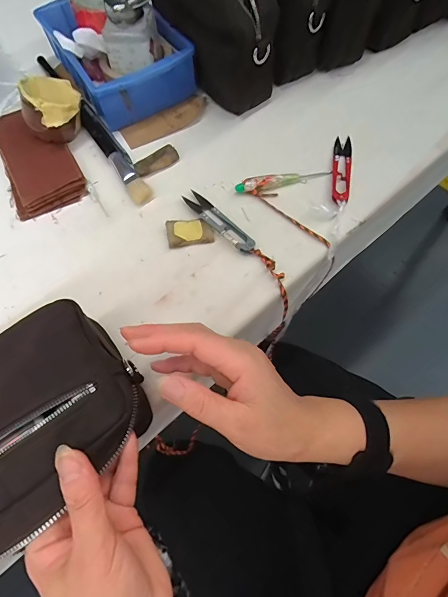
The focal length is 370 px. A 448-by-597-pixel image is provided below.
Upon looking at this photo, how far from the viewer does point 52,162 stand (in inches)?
16.74

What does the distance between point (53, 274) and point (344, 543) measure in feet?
1.387

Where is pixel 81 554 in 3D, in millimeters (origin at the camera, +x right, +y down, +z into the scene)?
(-79, 143, 208)

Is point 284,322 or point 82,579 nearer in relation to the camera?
point 82,579

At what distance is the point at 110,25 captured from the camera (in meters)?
0.410

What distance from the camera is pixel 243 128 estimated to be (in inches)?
17.66

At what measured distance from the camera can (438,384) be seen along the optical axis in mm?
1731

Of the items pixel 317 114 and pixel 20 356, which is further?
pixel 317 114

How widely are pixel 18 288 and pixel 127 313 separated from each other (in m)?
0.117

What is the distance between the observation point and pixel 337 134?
17.14 inches

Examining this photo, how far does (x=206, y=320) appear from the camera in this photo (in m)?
0.360

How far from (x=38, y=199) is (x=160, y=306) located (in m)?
0.188

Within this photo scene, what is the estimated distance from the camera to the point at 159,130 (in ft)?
1.511

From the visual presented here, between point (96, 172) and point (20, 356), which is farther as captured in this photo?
point (96, 172)

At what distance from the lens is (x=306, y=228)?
1.263 ft

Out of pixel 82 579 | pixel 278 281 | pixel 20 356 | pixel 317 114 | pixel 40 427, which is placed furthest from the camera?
pixel 317 114

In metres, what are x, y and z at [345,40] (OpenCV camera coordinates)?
(0.147, -0.313, 0.452)

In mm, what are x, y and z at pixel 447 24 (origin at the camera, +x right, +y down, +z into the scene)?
(297, -364, 496)

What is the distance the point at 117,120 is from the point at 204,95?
114mm

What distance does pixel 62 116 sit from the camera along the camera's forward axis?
41.3 centimetres

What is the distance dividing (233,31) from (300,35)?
0.093 metres

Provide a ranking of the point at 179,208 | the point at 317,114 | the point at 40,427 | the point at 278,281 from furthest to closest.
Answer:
1. the point at 317,114
2. the point at 179,208
3. the point at 278,281
4. the point at 40,427

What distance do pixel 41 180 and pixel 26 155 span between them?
4.9 centimetres
